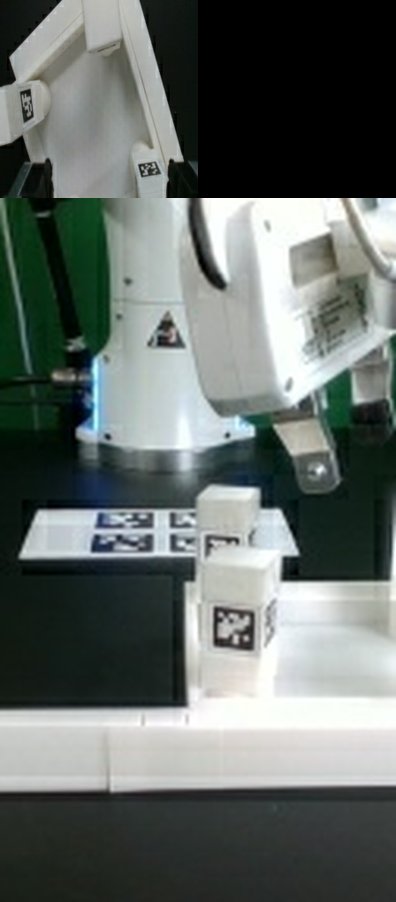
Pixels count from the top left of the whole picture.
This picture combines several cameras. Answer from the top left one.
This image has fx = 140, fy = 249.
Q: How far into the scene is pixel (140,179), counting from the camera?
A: ~5.9 inches.
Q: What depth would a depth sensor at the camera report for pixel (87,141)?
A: ~8.7 inches.
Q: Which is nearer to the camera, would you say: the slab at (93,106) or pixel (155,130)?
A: Pixel (155,130).
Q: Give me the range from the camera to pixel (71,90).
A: ~8.6 inches.
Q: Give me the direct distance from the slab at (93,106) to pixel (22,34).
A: ~5.0 inches.
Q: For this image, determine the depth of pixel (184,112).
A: ~8.1 inches.
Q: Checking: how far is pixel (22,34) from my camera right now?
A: ~8.6 inches.
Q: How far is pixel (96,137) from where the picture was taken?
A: ~8.7 inches.
